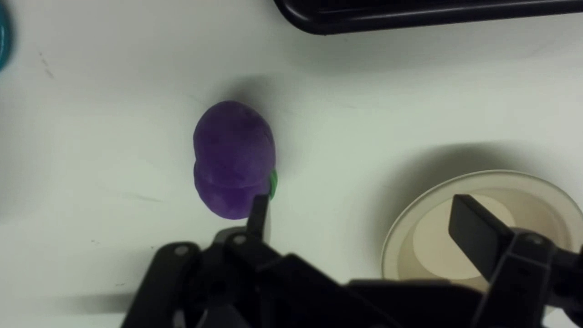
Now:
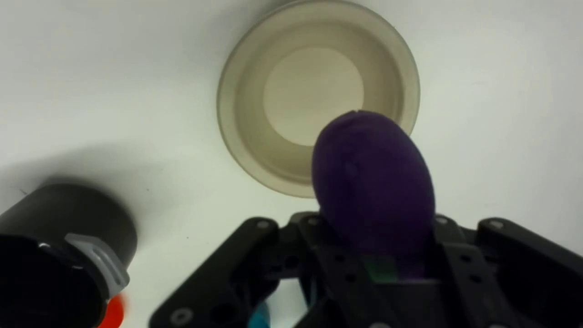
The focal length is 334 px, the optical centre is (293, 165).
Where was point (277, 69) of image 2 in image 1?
[435, 208]
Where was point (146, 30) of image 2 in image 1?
[327, 160]
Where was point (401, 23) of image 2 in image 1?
[565, 189]
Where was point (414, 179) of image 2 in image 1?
moved
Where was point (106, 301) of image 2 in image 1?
out of view
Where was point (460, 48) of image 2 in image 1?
out of view
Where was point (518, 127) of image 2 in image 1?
out of view
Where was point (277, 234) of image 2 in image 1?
on the gripper
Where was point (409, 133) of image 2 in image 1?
hidden
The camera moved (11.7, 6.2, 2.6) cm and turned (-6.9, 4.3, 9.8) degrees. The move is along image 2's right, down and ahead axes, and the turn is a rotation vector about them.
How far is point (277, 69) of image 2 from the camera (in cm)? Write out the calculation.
In image 1: (435, 208)
Lens distortion: small
With the camera's turn undone = (435, 208) rotated by (6.9, -4.3, -9.8) degrees = (408, 145)
Disparity in x = 408 - 277 = 131 px
Pixels from centre = 408 - 293 = 115 px
Depth = (focal length * move right - pixels from centre * move ahead) / disparity = (334 * 11.7 - 115 * 2.6) / 131 = (3907.8 - 299) / 131 = 3608.8 / 131 = 27.5 cm
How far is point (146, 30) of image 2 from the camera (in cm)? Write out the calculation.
In image 1: (327, 160)
Lens distortion: small
With the camera's turn undone = (327, 160) rotated by (6.9, -4.3, -9.8) degrees = (297, 116)
Disparity in x = 297 - 146 = 151 px
Pixels from centre = 297 - 293 = 4 px
Depth = (focal length * move right - pixels from centre * move ahead) / disparity = (334 * 11.7 - 4 * 2.6) / 151 = (3907.8 - 10.4) / 151 = 3897.4 / 151 = 25.8 cm
